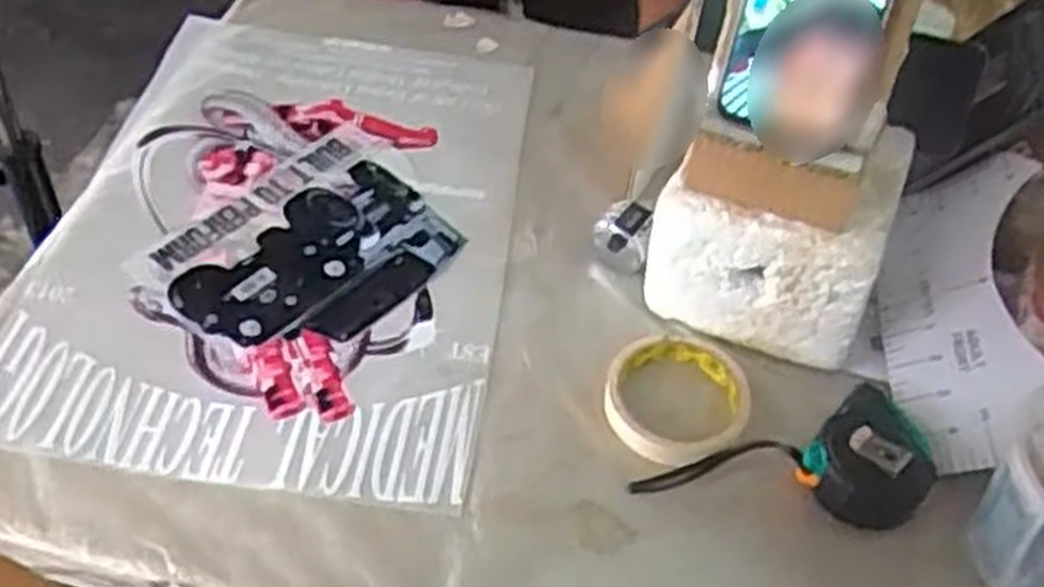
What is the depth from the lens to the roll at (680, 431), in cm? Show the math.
Opposite edges: (603, 400), (751, 400)
Real size across the line of sight: about 9.6 cm
Size in pixels = 751 - 603 = 148 px
Focal length: about 1050 px
Depth = focal length * real size / size in pixels = 1050 * 9.6 / 148 = 68.1 cm
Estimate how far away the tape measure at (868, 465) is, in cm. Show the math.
Opposite edges: (908, 417), (825, 511)
Real size across the line of sight: about 7.6 cm
Size in pixels = sqrt((908 - 825)^2 + (511 - 417)^2) = 125 px
Depth = focal length * real size / size in pixels = 1050 * 7.6 / 125 = 63.8 cm
